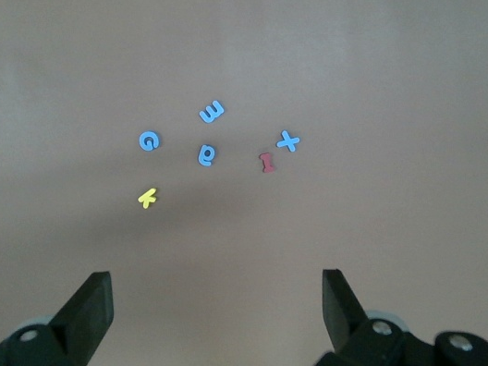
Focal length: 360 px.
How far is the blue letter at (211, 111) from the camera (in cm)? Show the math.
Actual size ≈ 3.8 cm
Edge pixels: (202, 119), (220, 105)
Size in pixels = sqrt((220 - 202)^2 + (119 - 105)^2) = 23 px
Depth = focal length * actual size / size in pixels = 360 * 3.8 / 23 = 59.5 cm
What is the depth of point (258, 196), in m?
0.61
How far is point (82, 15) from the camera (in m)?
0.57
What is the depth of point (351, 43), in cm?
57.6
